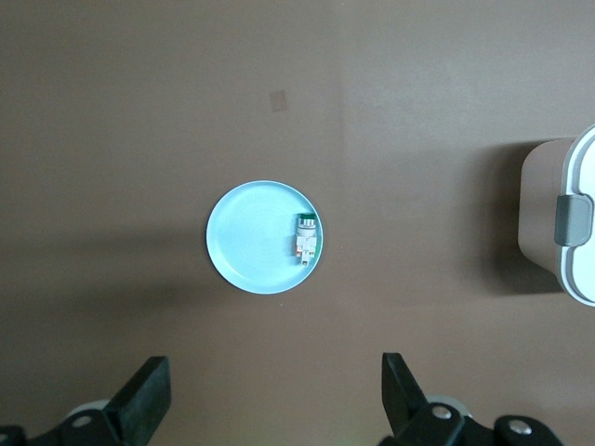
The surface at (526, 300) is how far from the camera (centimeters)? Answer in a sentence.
From the lens, the surface at (526, 300) is about 61.7 cm away.
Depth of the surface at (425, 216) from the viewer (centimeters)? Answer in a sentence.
The camera is separated from the surface at (425, 216) by 58.7 cm.
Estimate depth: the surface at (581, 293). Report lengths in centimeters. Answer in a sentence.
From the viewpoint of this photo, the surface at (581, 293) is 45.4 cm away.
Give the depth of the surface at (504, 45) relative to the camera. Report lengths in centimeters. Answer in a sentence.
Measured from the camera, the surface at (504, 45) is 54.0 cm away.
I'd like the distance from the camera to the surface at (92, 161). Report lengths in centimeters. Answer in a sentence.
The surface at (92, 161) appears at a camera distance of 56.1 cm.
